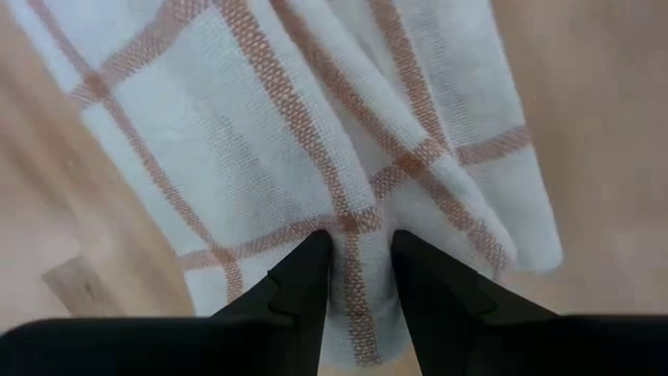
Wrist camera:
> Which way should I jog the tool to line it up with the cloth at (290, 118), left or right?
Left.
> Which direction along the image's vertical axis must the gripper shift to point at the cloth at (290, 118)?
Up.
